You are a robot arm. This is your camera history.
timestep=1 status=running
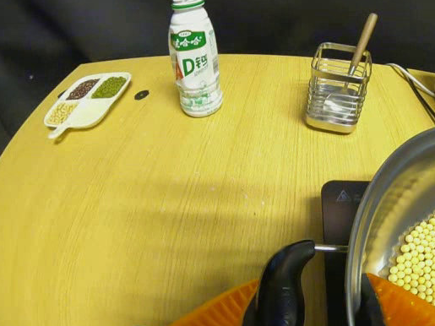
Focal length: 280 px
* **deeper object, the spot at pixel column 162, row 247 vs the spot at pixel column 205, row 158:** The spot at pixel column 205, row 158
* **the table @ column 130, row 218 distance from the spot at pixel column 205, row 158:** 13.1 centimeters
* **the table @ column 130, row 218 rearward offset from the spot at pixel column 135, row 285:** 5.7 centimeters
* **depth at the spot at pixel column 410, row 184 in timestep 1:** 15.5 centimeters
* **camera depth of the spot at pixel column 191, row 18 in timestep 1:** 29.4 centimeters
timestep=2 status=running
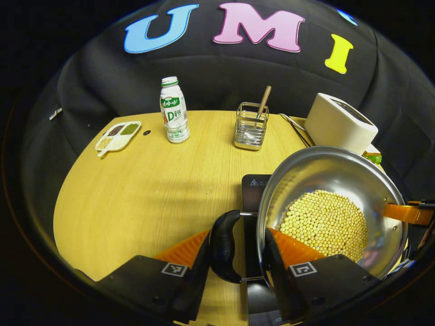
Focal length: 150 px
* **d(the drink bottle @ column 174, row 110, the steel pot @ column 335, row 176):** 38.1 centimeters
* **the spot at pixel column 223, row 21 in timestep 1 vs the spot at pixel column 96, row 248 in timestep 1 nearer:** The spot at pixel column 96, row 248 in timestep 1
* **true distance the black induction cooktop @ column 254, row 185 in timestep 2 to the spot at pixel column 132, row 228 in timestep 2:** 25.5 centimeters
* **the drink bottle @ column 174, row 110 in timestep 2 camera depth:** 32.3 centimeters
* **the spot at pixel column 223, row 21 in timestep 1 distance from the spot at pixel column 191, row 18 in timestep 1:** 31.5 centimeters
